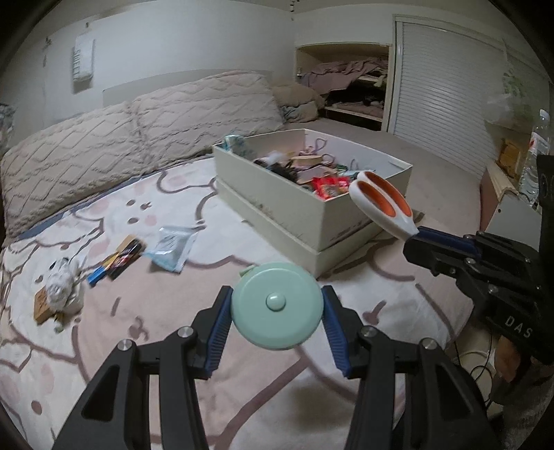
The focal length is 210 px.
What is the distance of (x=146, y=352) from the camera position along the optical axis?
0.066m

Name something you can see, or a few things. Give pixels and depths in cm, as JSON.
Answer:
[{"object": "tape", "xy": [276, 305], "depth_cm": 10.1}]

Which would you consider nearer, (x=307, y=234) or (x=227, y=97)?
(x=307, y=234)

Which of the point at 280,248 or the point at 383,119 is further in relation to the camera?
the point at 383,119

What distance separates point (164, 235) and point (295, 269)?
0.280 meters

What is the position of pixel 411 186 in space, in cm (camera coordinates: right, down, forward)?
(40.4, -15.0, 52.3)

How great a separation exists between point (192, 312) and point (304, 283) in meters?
0.174

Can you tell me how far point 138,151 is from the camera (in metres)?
0.619

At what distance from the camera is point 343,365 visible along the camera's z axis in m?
0.068

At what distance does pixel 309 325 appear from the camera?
0.096m

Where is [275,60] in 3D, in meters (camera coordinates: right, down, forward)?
(0.000, -1.327, 1.188)

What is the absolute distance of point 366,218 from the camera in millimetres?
286

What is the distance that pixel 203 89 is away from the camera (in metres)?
0.731

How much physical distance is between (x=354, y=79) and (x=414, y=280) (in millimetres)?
1363

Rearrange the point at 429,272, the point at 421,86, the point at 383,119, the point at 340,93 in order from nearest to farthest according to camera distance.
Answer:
the point at 429,272, the point at 421,86, the point at 383,119, the point at 340,93

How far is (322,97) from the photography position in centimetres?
128.9

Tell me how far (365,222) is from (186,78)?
4.298 ft

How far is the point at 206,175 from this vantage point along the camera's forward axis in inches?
20.43
